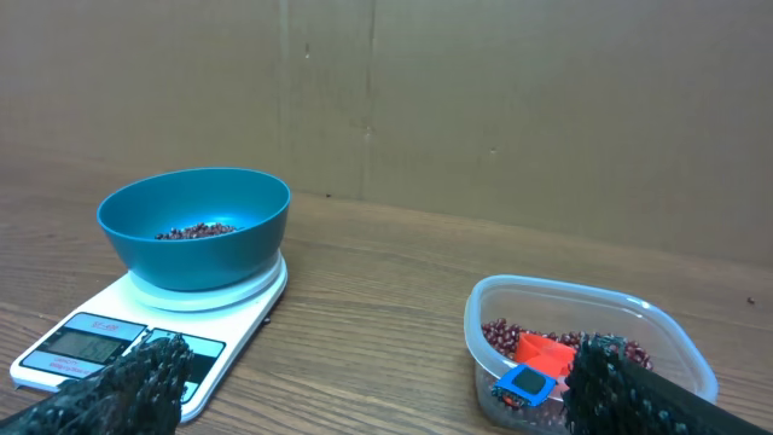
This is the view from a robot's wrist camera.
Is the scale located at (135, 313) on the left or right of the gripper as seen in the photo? left
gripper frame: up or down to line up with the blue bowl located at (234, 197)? down
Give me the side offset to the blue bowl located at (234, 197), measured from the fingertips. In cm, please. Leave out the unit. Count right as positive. -17.4
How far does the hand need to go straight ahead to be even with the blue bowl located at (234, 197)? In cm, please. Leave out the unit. 34.7
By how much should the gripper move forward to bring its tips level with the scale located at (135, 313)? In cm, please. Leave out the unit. 20.1
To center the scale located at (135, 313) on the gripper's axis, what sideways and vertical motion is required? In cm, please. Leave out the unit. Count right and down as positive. -21.8, 14.8
